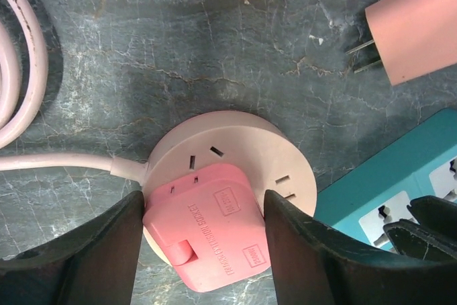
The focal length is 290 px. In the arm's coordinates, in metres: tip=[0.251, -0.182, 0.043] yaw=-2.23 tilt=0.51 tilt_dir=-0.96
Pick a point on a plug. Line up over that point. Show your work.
Plug: at (203, 220)
Spot straight below the gripper: (203, 198)
Error right in the image ≈ -0.002 m
Error up in the image ≈ -0.004 m
Image right, in the arm's axes = (cos(yaw), sin(yaw)) = (cos(-2.23), sin(-2.23)) = (-0.612, -0.790)
Image up, in the arm's axes = (-sin(yaw), cos(yaw)) = (0.790, -0.612)
Move = error right × image right + error up × image up = -0.002 × (-0.612, -0.790) + (-0.004) × (0.790, -0.612) = (-0.002, 0.004) m
New position = tip + move = (0.251, -0.182) + (-0.002, 0.004) = (0.249, -0.178) m
Length of the move = √((-0.002)² + 0.004²) = 0.004 m
Lined up before the move (within 0.02 m)? 0.004 < 0.02, so yes
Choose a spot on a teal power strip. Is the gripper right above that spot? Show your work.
Teal power strip: at (431, 164)
Spot straight below the gripper: (203, 198)
Error right in the image ≈ 0.136 m
Error up in the image ≈ 0.007 m
Image right, in the arm's axes = (cos(yaw), sin(yaw)) = (cos(-2.23), sin(-2.23)) = (-0.612, -0.790)
Image up, in the arm's axes = (-sin(yaw), cos(yaw)) = (0.790, -0.612)
Move = error right × image right + error up × image up = 0.136 × (-0.612, -0.790) + 0.007 × (0.790, -0.612) = (-0.078, -0.112) m
New position = tip + move = (0.251, -0.182) + (-0.078, -0.112) = (0.173, -0.294) m
Length of the move = √((-0.078)² + (-0.112)²) = 0.136 m
Lined up (within 0.02 m)? 0.136 ≥ 0.02, so no
